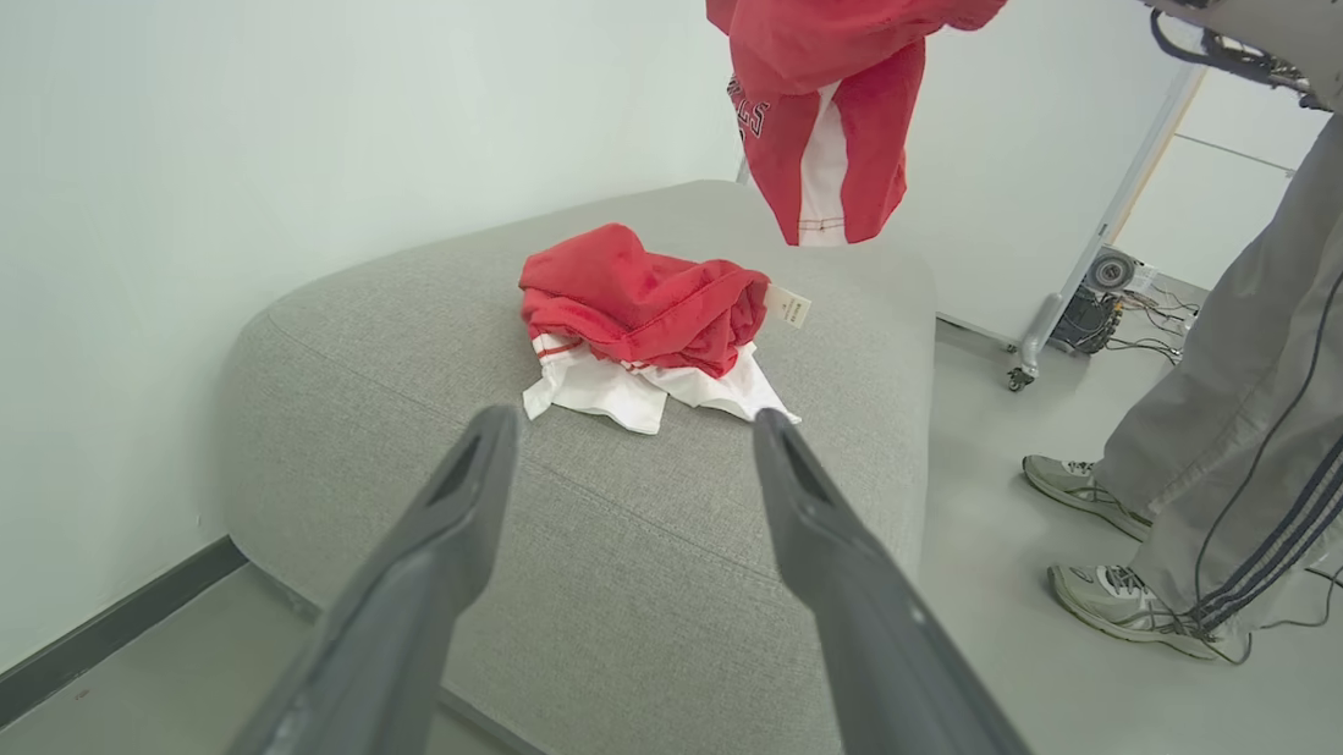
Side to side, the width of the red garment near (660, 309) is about 7 cm.
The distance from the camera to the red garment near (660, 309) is 37 cm.
